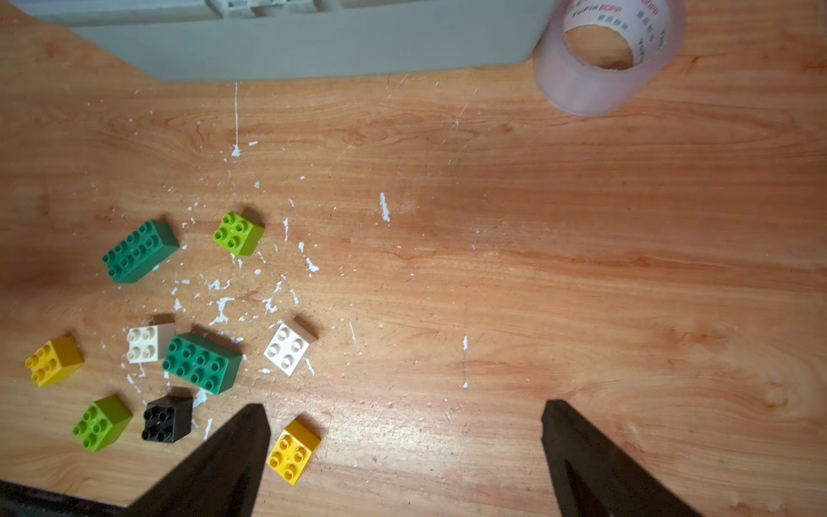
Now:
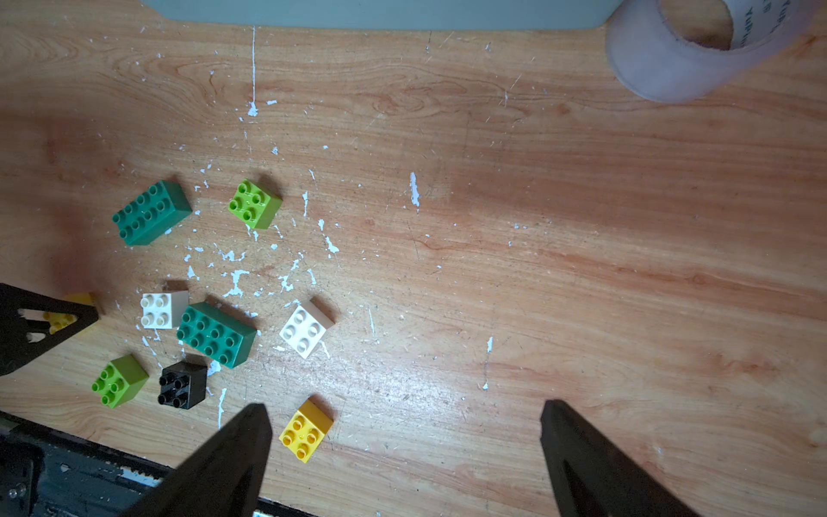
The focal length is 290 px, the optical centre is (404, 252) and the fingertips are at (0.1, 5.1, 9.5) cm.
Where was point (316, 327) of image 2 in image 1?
[299, 342]
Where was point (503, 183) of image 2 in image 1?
[462, 195]
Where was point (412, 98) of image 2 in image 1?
[377, 130]
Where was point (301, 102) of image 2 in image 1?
[279, 141]
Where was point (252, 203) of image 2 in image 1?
[236, 232]
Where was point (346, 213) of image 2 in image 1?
[324, 234]
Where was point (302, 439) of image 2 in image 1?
[289, 459]
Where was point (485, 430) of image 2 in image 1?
[469, 429]
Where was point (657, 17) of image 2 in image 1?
[564, 49]
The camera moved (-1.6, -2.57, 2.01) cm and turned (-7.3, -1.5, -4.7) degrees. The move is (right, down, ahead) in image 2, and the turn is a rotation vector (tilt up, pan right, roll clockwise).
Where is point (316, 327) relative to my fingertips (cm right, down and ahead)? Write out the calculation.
In image 1: (299, 342)
Lens distortion: small
Without the rotation = (299, 342) rotated by (7.3, 1.5, 4.7) degrees = (305, 294)
Parallax in y = 294 − 327 = -33 px
Pixels from centre = 294 − 252 = 42 px
Depth = (focal length × move down − pixels from centre × move ahead) / parallax = (290 × (-2.57) − 42 × 2.01) / (-33) = (-745.3 − 84.42) / (-33) = -829.72 / (-33) = 25.1 cm
Right of the camera ≈ -7.7 cm
Down from the camera ≈ 6.1 cm
Offset = (right, down, depth) − fingertips = (-7.7, 6.1, 25.1) − (0.1, 5.1, 9.5) = (-7.8, 1.0, 15.6) cm
Between the fingers? no
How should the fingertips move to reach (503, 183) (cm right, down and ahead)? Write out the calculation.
In image 1: (462, 195)
Lens distortion: small
Without the rotation = (462, 195) rotated by (7.3, 1.5, 4.7) degrees = (478, 161)
Parallax in x = 478 − 503 = -25 px
Pixels from centre = 478 − 404 = 74 px
Depth = (focal length × move right − pixels from centre × move ahead) / parallax = (290 × (-1.6) − 74 × 2.01) / (-25) = (-464 − 148.74) / (-25) = -612.74 / (-25) = 24.5 cm
Right of the camera ≈ 8.3 cm
Down from the camera ≈ -5.4 cm
Offset = (right, down, depth) − fingertips = (8.3, -5.4, 24.5) − (0.1, 5.1, 9.5) = (8.2, -10.5, 15.0) cm
Between the fingers? no
